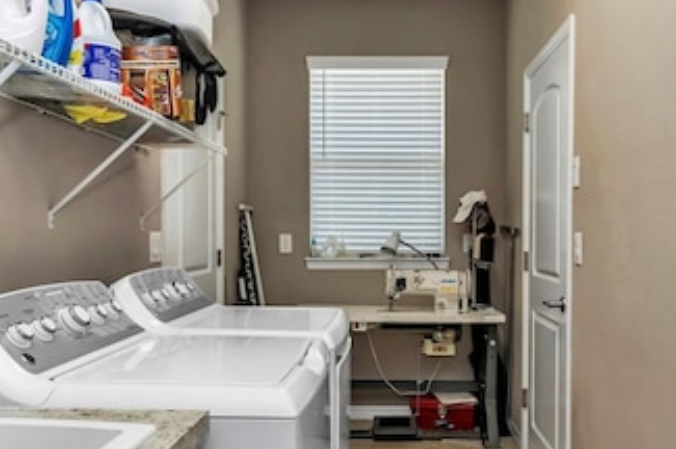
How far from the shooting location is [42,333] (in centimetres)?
132

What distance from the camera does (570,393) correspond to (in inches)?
93.5

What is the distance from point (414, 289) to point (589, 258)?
4.39 feet

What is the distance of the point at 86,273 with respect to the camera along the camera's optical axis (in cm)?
190

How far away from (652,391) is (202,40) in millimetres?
1629

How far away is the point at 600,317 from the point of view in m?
2.07

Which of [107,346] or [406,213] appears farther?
[406,213]

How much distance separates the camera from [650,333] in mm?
1642

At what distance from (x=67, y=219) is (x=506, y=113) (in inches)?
108

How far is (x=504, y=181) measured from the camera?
386 centimetres

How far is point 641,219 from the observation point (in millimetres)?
1717

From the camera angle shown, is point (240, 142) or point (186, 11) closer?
point (186, 11)

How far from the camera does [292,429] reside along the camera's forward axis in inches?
43.9

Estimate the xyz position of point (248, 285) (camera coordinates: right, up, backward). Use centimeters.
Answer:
(-50, -35, -365)

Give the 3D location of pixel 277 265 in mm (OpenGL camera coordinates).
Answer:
(-367, -254, -3998)

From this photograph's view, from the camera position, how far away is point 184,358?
4.57 ft

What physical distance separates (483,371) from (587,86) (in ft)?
6.02

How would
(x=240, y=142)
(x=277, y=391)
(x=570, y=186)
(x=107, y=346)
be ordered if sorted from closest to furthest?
(x=277, y=391) → (x=107, y=346) → (x=570, y=186) → (x=240, y=142)

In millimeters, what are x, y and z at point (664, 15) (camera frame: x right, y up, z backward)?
(832, 531, -1571)

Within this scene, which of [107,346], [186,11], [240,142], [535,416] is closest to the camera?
[107,346]

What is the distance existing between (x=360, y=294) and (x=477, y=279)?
72 cm

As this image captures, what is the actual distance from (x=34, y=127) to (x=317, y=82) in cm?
252
